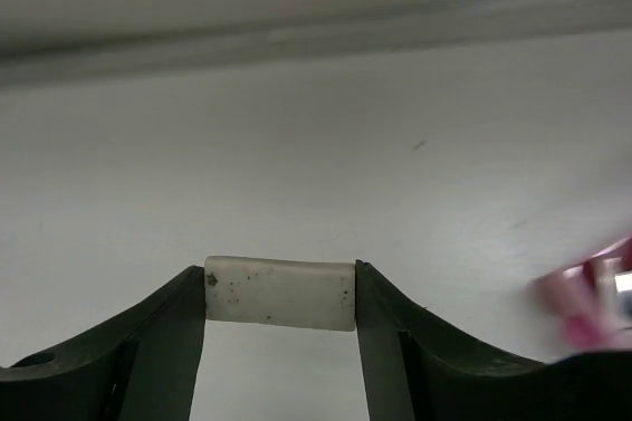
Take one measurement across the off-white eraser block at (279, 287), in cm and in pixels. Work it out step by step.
Physical span ≈ 2.1 cm
Edges: (278, 324), (281, 261)
Apparent span = √((281 - 278)² + (324 - 261)²) = 63 px
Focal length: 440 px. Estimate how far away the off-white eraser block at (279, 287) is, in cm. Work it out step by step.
Depth = focal length × physical span / apparent span = 440 × 2.1 / 63 = 14.7 cm
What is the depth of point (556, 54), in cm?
32.5
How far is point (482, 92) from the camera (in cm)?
33.5
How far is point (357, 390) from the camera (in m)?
0.32
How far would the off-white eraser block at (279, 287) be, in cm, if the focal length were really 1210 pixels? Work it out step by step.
Depth = focal length × physical span / apparent span = 1210 × 2.1 / 63 = 40.3 cm
